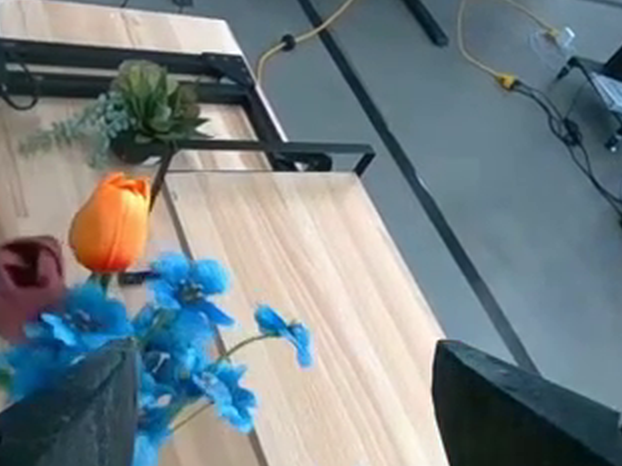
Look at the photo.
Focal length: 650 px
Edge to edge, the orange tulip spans 0.031 m.
